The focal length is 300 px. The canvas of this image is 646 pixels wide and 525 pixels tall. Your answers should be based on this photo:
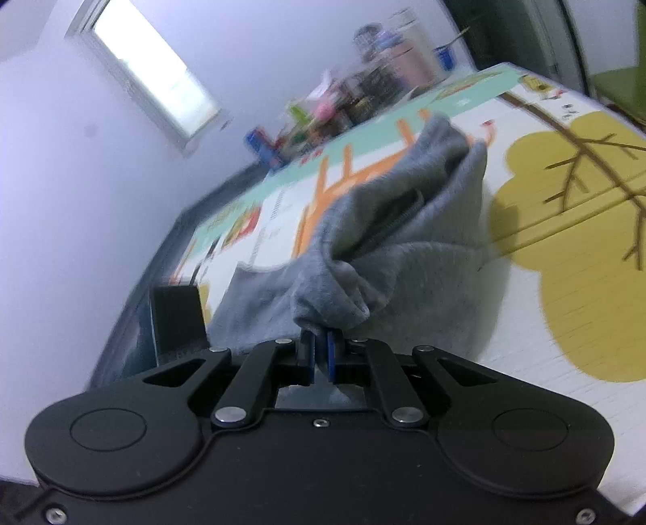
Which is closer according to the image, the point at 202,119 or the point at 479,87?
the point at 479,87

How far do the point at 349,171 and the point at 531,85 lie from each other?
459 millimetres

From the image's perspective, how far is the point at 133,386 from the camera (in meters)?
0.058

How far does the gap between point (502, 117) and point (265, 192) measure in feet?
2.172

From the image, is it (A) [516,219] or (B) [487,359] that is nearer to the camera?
(B) [487,359]

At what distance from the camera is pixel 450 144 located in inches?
8.01

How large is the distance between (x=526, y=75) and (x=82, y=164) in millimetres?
2111

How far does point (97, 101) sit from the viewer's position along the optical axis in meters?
1.414

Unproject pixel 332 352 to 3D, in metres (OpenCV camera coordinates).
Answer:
(0.003, 0.032, 0.102)

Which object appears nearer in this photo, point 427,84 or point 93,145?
point 427,84

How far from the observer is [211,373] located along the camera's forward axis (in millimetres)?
72

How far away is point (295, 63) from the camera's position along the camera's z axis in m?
1.284

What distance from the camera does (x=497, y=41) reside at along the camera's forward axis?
199.2 cm

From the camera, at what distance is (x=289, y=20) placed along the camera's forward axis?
44.60 inches

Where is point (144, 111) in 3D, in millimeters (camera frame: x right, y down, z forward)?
(-1298, -1073, 1703)

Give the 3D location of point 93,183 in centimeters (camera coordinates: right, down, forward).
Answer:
(-139.1, -46.7, 138.9)

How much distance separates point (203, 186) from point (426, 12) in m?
1.694

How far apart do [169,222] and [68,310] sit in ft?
3.086

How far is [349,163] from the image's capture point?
2.140ft

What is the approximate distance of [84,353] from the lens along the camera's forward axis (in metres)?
1.142

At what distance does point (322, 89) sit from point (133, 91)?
5.526 ft

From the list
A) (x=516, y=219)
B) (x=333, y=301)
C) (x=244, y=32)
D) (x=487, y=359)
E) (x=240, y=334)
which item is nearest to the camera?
(x=333, y=301)

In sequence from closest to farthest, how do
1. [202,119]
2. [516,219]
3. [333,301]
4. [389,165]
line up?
[333,301] < [516,219] < [389,165] < [202,119]
